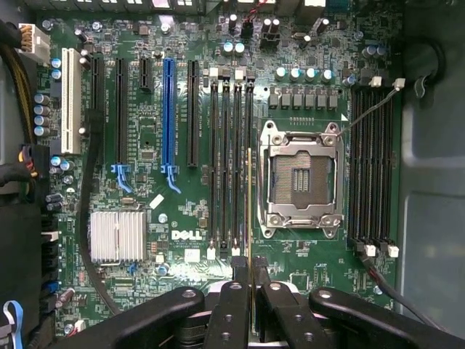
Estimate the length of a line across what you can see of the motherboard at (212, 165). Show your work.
Physical size ≈ 30.4 cm
Edge pixels: (51, 174), (397, 156)
Size in the image = sqrt((397 - 51)^2 + (174 - 156)^2) = 346 px
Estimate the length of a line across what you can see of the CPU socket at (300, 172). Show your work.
Physical size ≈ 8.4 cm
Edge pixels: (300, 228), (301, 132)
Size in the image = sqrt((301 - 300)^2 + (228 - 132)^2) = 96 px
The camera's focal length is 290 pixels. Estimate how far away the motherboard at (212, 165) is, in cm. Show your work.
Depth = focal length * physical size / size in the image = 290 * 30.4 / 346 = 25.5 cm
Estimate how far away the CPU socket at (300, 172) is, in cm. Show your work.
Depth = focal length * physical size / size in the image = 290 * 8.4 / 96 = 25.4 cm
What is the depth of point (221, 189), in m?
0.25
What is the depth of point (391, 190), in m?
0.26
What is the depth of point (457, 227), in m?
0.20
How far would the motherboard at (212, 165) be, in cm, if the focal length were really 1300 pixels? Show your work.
Depth = focal length * physical size / size in the image = 1300 * 30.4 / 346 = 114.2 cm
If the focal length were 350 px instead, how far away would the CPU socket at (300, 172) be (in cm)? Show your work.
Depth = focal length * physical size / size in the image = 350 * 8.4 / 96 = 30.6 cm
